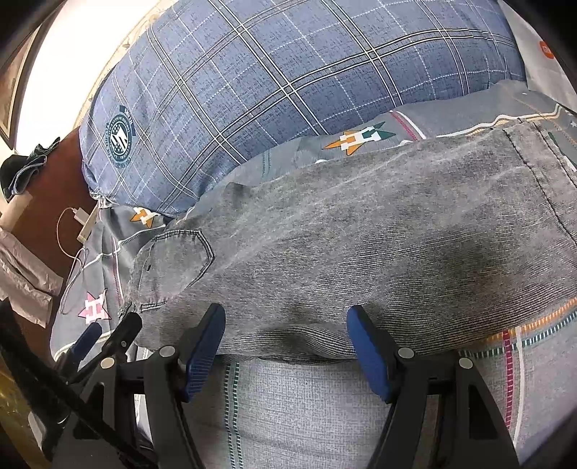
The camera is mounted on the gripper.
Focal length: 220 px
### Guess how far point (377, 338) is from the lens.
The distance from the camera to point (377, 338) is 8.1 centimeters.

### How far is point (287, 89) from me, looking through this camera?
The picture puts point (287, 89) at a depth of 29.5 centimeters.

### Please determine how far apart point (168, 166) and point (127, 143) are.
Going straight from point (168, 166) to point (127, 143) covers 15.3 centimeters.

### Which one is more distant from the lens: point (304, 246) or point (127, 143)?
For point (304, 246) versus point (127, 143), the deeper object is point (127, 143).

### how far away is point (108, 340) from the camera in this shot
As far as I can tell, point (108, 340) is 12.3 centimeters from the camera.

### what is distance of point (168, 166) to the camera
The range from the camera to point (168, 166) is 41.5 centimeters.

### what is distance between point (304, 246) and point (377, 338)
The 3D distance between point (304, 246) and point (377, 338) comes to 10.4 centimeters.

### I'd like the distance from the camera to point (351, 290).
Looking through the camera, point (351, 290) is about 14.0 centimeters away.

